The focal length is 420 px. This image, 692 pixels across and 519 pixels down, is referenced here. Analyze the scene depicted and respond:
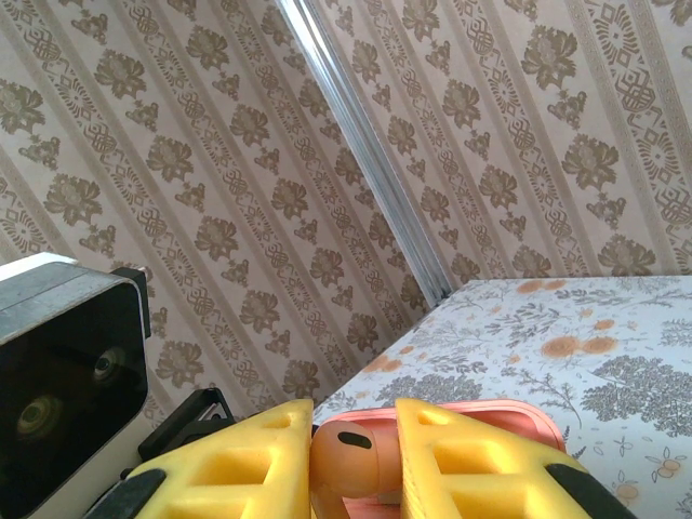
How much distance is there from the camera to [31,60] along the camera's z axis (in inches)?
21.86

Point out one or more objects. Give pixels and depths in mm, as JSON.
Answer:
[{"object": "earbud", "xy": [346, 441], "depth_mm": 85}]

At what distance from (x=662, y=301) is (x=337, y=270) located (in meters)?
0.47

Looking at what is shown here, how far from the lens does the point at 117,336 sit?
10.8 centimetres

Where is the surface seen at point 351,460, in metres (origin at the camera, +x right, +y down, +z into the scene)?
(0.001, 0.039, 0.082)

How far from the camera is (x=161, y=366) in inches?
23.87

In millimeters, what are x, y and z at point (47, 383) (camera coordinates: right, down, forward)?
(-67, 28, 93)

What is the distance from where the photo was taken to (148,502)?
56 mm

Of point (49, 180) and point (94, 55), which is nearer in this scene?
point (49, 180)

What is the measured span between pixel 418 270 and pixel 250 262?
1.101 ft

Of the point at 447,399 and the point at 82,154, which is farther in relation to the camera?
the point at 82,154

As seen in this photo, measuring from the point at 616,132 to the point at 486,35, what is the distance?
0.20m

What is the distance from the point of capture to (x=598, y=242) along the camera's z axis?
1.821 ft

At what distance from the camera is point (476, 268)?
763 millimetres

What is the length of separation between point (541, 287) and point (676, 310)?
19.9 centimetres

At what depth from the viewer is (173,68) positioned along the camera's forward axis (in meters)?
0.64

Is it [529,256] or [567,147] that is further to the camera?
[529,256]

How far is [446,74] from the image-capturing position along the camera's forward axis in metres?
0.60
